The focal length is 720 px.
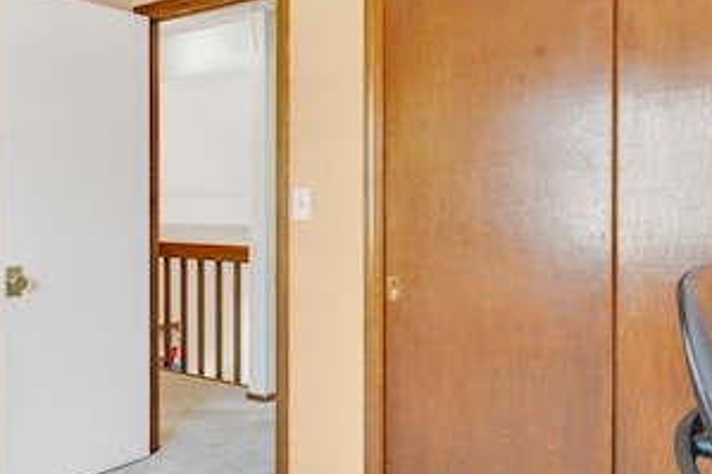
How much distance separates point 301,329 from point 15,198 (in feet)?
3.98

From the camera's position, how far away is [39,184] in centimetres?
268

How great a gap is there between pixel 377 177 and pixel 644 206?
853 millimetres

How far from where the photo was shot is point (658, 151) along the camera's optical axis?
2.27m

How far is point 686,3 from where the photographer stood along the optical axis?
2230 mm

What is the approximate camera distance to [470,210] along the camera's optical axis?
2.52 meters

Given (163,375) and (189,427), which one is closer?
(189,427)

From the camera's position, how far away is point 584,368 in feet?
7.78

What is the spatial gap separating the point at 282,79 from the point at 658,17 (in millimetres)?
1290

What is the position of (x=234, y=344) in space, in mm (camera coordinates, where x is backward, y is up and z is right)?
(-4772, -720, -834)

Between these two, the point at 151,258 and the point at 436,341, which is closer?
the point at 436,341

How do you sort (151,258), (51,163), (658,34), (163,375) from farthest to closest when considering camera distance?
1. (163,375)
2. (151,258)
3. (51,163)
4. (658,34)

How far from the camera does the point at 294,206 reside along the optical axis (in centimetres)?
281

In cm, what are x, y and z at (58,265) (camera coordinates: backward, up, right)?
(-277, -12, -121)

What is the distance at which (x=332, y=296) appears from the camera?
275 cm

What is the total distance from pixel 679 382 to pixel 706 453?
128cm

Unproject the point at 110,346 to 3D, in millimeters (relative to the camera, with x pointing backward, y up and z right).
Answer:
(-3007, -477, -1072)

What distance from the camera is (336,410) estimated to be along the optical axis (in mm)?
2754

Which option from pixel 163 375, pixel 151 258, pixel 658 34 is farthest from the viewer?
pixel 163 375

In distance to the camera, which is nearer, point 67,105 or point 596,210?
point 596,210

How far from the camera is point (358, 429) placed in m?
2.71

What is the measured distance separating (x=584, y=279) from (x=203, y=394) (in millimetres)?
2833

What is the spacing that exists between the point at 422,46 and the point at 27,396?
1.99 metres
